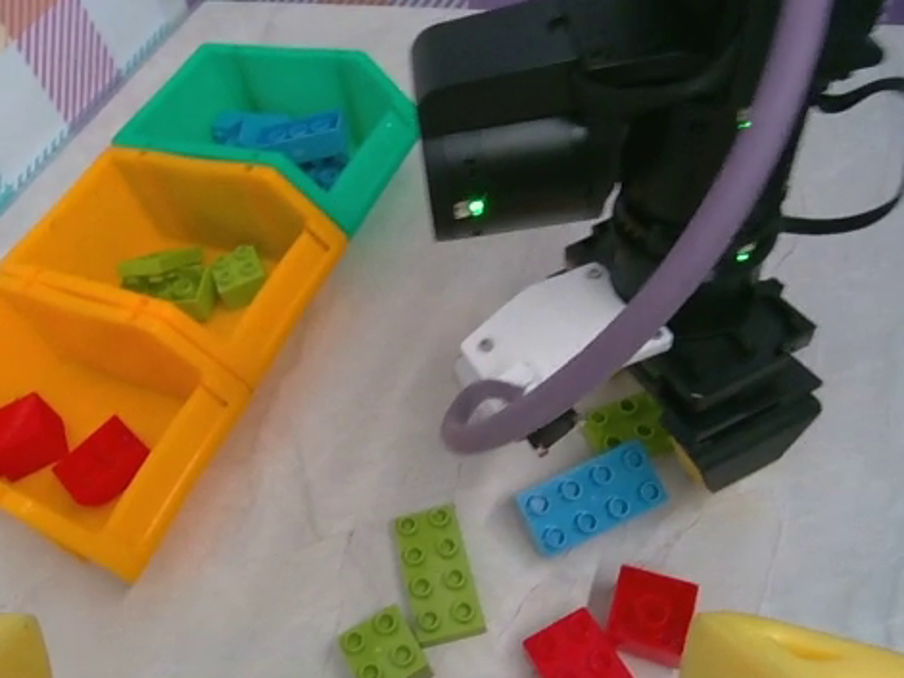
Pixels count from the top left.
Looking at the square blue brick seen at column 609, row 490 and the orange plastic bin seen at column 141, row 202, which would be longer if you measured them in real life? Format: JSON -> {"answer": "orange plastic bin"}
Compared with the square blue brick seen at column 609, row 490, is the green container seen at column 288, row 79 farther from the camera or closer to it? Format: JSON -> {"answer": "farther"}
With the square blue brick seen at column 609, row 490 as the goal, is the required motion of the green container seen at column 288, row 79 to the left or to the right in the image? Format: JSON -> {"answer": "right"}
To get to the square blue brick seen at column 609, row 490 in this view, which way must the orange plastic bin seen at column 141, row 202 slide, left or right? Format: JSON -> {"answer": "right"}
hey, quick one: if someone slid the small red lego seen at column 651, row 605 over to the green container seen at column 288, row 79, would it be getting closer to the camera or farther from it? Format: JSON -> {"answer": "farther"}
